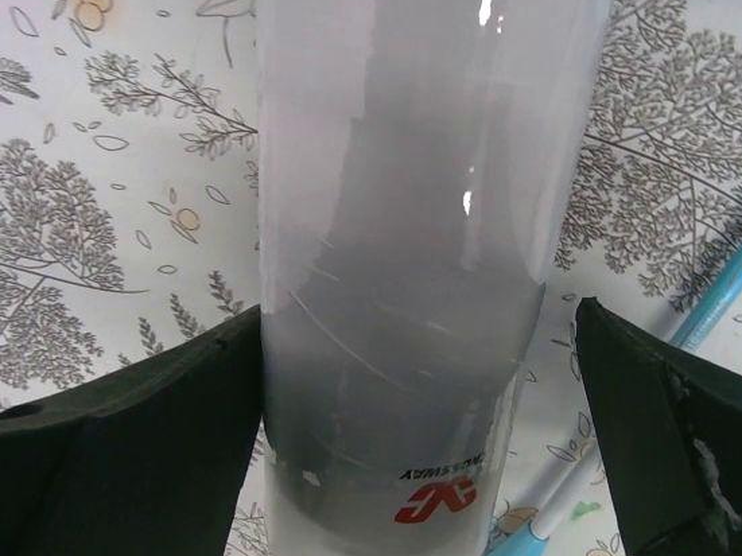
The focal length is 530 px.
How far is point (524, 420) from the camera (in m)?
0.179
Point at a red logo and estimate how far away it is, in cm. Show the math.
Position in the image: (455, 493)
Opposite edges: (398, 511), (474, 488)
Span in pixels = √((474 − 398)² + (511 − 488)²) = 79 px
Actual span ≈ 1.9 cm
Depth = focal length × actual span ÷ span in pixels = 530 × 1.9 ÷ 79 = 12.7 cm
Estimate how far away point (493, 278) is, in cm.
11.0
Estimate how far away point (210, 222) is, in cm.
16.7
